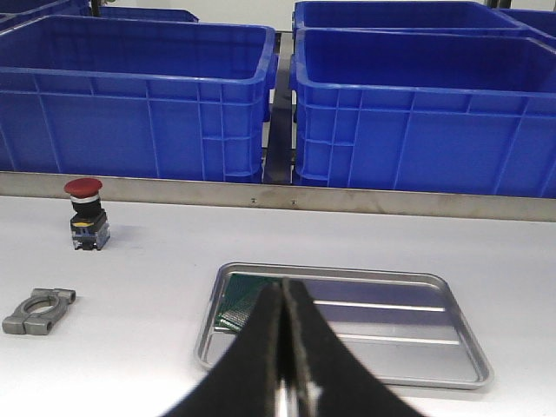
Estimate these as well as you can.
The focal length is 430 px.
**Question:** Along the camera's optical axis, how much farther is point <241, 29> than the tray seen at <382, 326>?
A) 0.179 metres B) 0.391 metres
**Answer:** B)

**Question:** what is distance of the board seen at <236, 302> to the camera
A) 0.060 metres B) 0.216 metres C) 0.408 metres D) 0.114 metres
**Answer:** C)

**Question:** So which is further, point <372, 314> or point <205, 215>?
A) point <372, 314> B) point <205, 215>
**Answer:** B)

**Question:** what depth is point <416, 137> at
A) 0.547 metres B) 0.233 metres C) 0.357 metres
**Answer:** A)

